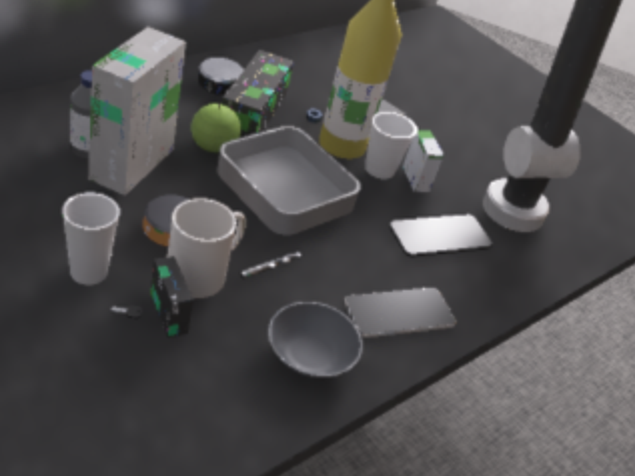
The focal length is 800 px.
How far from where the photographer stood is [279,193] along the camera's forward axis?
1303 millimetres

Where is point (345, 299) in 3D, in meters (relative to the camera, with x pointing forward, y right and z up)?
(1.149, 0.040, -0.087)

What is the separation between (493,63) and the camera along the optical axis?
5.966 ft

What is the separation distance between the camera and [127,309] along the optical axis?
1.05 meters

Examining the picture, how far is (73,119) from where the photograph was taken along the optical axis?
1.23 m

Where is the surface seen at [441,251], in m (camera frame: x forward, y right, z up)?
(1.275, 0.196, -0.020)

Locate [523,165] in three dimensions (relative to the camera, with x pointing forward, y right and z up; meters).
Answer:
(1.288, 0.329, 0.117)

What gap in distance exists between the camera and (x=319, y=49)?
1.70 meters

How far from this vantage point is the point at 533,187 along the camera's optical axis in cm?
132.7

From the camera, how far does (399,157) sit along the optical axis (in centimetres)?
136.7

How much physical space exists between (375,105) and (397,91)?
292 mm

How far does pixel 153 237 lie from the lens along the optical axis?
1.15 meters

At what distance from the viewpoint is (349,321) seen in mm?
1082
